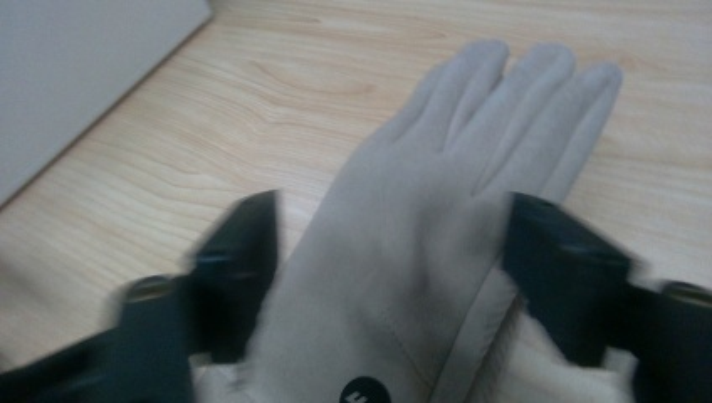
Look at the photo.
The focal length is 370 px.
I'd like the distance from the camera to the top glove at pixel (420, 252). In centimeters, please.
13
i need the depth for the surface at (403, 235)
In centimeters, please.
14
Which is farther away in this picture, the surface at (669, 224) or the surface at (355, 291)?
surface at (669, 224)
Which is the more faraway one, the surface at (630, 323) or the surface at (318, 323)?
surface at (318, 323)
